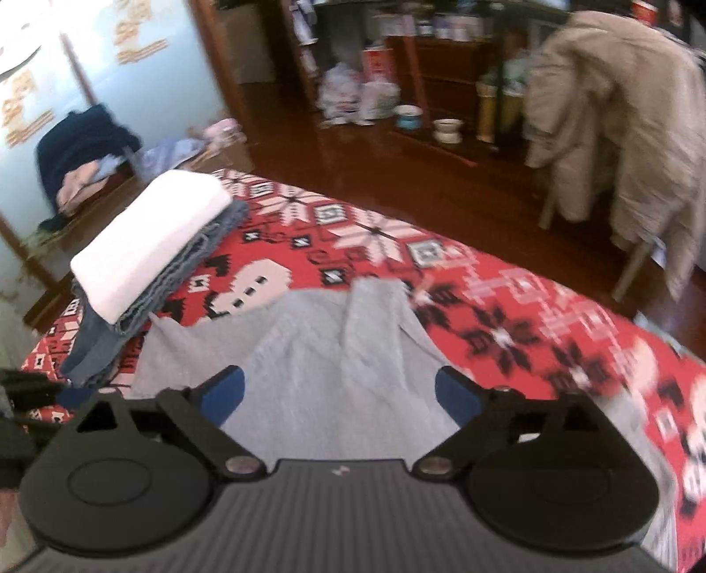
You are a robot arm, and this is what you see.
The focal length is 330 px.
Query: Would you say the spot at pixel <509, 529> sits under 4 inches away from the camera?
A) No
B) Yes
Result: B)
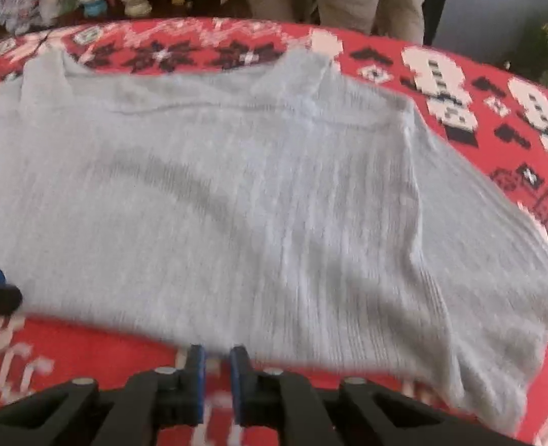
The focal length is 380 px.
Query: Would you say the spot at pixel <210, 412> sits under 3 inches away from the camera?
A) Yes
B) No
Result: B)
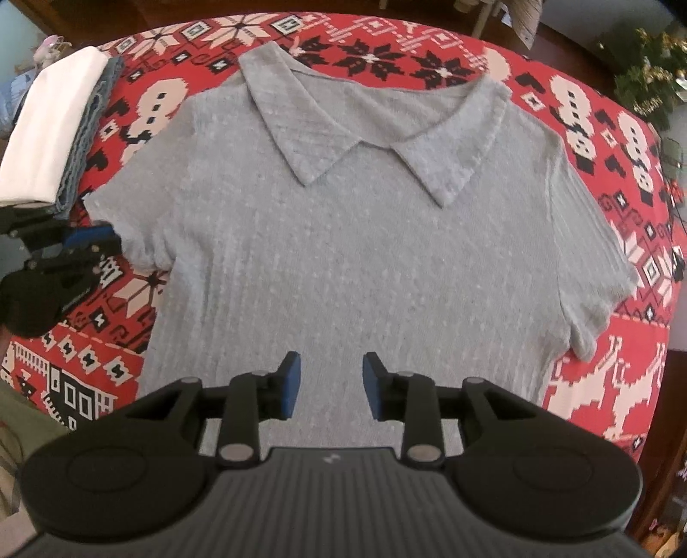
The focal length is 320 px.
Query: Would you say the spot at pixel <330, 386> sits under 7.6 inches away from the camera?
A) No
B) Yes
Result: A)
